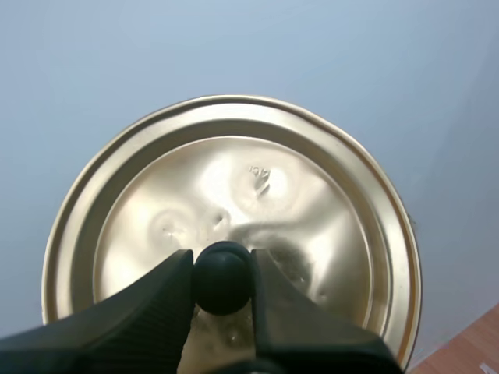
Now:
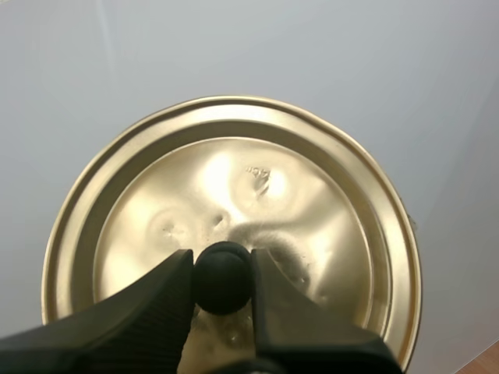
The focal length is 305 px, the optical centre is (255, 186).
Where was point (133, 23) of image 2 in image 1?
out of view
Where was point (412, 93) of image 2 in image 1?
[408, 71]
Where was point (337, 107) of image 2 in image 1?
[330, 84]
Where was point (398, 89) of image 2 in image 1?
[393, 66]
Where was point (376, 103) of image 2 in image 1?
[371, 80]
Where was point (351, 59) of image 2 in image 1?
[345, 34]
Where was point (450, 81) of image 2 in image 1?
[447, 58]
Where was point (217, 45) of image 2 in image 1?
[205, 18]
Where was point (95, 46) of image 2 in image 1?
[72, 17]
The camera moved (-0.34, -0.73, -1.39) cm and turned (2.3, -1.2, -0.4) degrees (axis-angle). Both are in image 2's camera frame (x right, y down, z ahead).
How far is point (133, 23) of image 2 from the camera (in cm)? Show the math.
In image 1: out of view, so can't triangulate
Estimated depth ~ 35.3 cm
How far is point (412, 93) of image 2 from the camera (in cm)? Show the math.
In image 1: (408, 71)
Lens distortion: small
Corrected for the turn = (408, 71) rotated by (-2.3, 1.2, 0.4) degrees = (415, 85)
Parallax in y = 85 - 93 = -8 px, too small to triangulate
Estimated depth ~ 40.2 cm
